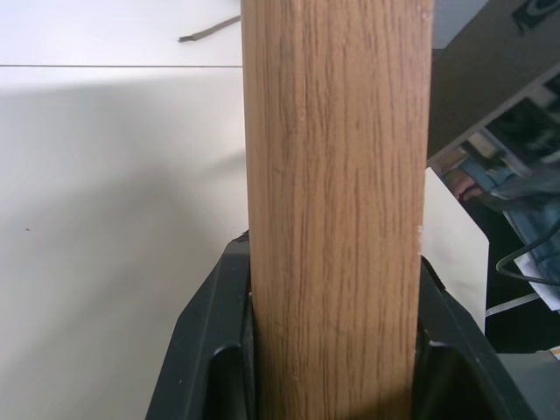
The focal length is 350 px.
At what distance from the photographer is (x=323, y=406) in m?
0.061

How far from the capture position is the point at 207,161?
24.8 cm

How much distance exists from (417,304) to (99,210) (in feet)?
0.548

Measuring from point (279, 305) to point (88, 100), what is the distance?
0.210 m

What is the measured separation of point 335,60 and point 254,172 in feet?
0.076

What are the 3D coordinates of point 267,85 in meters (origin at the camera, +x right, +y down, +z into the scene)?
(-0.002, -0.021, 0.058)

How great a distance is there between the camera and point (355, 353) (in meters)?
0.060

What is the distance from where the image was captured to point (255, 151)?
0.061 meters

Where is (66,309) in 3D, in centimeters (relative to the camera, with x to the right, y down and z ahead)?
(-9.0, 4.2, 14.4)

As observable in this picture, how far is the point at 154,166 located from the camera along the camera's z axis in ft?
0.708

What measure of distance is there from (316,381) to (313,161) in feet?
0.127

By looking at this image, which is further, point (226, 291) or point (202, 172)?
point (202, 172)

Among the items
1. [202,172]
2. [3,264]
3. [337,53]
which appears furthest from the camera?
[202,172]

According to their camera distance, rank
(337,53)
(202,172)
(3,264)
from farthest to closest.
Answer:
(202,172)
(3,264)
(337,53)

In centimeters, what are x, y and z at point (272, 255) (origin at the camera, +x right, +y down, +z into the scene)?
(-0.1, 0.8, 6.0)

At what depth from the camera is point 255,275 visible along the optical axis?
0.064 meters

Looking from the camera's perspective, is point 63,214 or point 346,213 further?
point 63,214

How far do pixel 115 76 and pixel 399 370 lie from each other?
0.252 m

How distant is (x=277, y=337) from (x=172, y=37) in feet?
1.024

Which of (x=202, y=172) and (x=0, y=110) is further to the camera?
(x=202, y=172)

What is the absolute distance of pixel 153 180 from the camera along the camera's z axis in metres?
0.210

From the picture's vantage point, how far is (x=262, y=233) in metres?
0.061

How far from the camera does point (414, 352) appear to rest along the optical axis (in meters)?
0.061
